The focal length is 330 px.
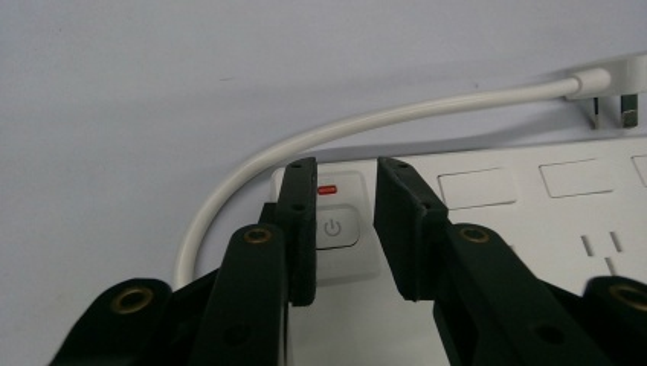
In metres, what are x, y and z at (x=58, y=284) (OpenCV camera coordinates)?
(-0.099, 0.038, 0.122)

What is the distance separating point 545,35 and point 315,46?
0.446ft

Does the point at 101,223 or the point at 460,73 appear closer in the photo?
the point at 101,223

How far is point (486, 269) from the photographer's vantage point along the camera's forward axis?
62 mm

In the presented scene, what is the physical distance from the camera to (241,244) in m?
0.070

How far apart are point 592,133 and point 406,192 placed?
15.2cm

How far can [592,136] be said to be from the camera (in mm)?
169

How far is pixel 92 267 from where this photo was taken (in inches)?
4.94

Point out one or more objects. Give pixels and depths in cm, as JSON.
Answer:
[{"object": "red light", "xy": [327, 188], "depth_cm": 11.7}, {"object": "power button", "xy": [333, 227], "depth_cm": 11.3}]

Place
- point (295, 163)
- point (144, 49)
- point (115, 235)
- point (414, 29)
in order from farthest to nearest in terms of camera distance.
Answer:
point (414, 29) → point (144, 49) → point (115, 235) → point (295, 163)

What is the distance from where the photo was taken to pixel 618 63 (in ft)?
0.479

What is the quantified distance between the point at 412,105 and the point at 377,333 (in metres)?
0.087

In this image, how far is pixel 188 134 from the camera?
0.484 feet

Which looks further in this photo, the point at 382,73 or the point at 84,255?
the point at 382,73

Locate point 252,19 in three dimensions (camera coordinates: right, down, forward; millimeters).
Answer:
(-37, -86, 173)

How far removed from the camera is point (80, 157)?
0.456 feet

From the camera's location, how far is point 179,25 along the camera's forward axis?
0.167 metres
